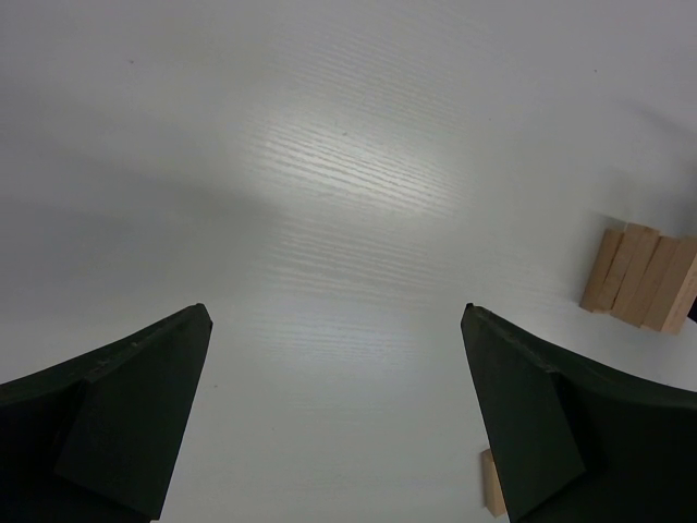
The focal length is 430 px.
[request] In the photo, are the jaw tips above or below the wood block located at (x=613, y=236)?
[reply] below
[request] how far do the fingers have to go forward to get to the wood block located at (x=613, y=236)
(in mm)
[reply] about 166 mm
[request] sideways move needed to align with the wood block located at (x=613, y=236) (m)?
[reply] right by 0.231 m
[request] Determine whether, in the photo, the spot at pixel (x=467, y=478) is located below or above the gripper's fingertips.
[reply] below
